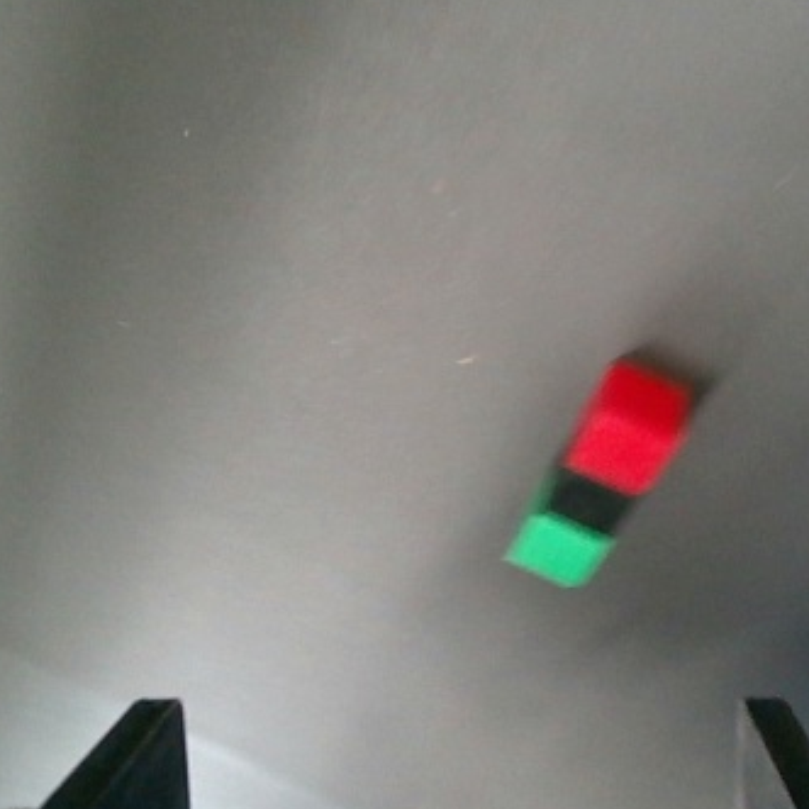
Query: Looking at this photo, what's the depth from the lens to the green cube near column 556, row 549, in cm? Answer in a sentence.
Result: Its depth is about 41.6 centimetres.
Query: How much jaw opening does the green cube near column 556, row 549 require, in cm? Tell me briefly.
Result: Looks like 3.7 centimetres.
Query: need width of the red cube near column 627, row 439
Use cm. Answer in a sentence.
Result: That'd be about 3.9 centimetres.
